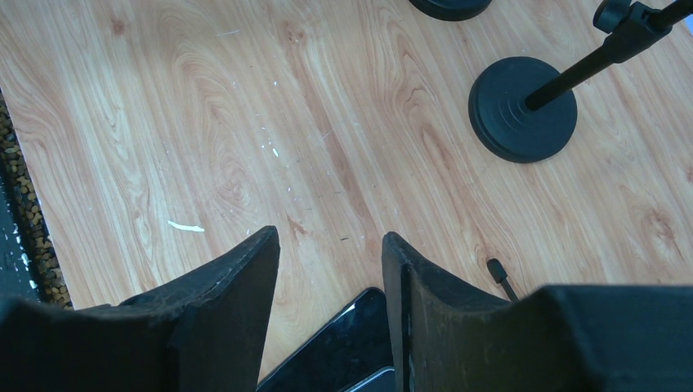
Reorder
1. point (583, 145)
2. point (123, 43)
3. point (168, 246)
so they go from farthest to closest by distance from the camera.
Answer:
point (583, 145), point (123, 43), point (168, 246)

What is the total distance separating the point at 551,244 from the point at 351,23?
305 mm

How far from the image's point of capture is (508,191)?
354mm

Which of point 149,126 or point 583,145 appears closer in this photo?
point 149,126

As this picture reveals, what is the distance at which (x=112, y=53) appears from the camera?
33.6 cm

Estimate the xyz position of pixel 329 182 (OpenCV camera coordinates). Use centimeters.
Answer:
(-1.3, -1.1, 33.8)

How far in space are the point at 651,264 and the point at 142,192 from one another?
0.509 meters

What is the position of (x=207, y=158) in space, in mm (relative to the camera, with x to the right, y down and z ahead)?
(-128, -34, 331)

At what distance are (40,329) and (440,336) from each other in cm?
5.4

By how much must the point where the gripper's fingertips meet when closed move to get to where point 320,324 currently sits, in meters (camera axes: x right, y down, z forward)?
(-0.014, 0.101, 0.169)

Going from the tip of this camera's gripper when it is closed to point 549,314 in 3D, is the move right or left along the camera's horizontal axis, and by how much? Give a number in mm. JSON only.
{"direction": "right", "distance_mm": 26}

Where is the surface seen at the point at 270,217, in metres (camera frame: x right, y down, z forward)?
(-0.068, 0.022, 0.328)

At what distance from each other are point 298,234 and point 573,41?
368 millimetres

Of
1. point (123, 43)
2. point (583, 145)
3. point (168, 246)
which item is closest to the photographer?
point (168, 246)

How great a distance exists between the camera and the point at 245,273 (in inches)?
3.90

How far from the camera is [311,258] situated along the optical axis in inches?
12.85

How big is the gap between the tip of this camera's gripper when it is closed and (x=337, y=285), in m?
0.188

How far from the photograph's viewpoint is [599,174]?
1.204 ft

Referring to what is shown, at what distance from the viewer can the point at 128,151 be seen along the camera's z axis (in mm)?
325

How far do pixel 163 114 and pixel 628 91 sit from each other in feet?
1.612

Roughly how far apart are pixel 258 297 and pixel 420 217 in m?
0.251

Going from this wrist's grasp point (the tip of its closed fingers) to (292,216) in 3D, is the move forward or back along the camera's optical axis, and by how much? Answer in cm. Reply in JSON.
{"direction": "forward", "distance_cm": 18.1}

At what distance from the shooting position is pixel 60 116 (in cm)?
32.3

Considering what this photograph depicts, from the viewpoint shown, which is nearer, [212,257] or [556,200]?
[212,257]

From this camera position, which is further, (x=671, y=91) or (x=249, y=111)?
(x=671, y=91)

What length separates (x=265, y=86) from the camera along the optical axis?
346 millimetres

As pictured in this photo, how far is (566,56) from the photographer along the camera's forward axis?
15.09 inches
